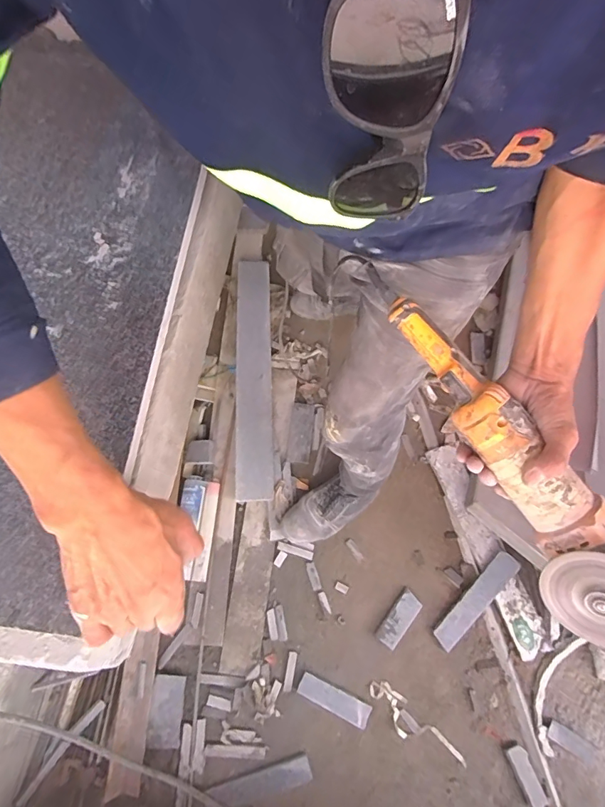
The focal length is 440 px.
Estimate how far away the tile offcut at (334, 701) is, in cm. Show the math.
Opposite edges: (300, 681), (368, 719)
Actual size ≈ 18.2 cm
Size in pixels = √((368 - 300)² + (719 - 681)²) = 78 px
Depth = focal length · actual size / size in pixels = 440 · 18.2 / 78 = 102.7 cm
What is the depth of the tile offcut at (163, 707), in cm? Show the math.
Opposite edges: (170, 675), (161, 749)
Actual size ≈ 16.8 cm
Size in pixels = √((170 - 161)² + (749 - 675)²) = 75 px
Depth = focal length · actual size / size in pixels = 440 · 16.8 / 75 = 98.6 cm
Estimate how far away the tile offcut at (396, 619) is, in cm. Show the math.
Opposite edges: (415, 595), (382, 644)
Actual size ≈ 14.3 cm
Size in pixels = √((415 - 382)² + (644 - 595)²) = 59 px
Depth = focal length · actual size / size in pixels = 440 · 14.3 / 59 = 106.6 cm
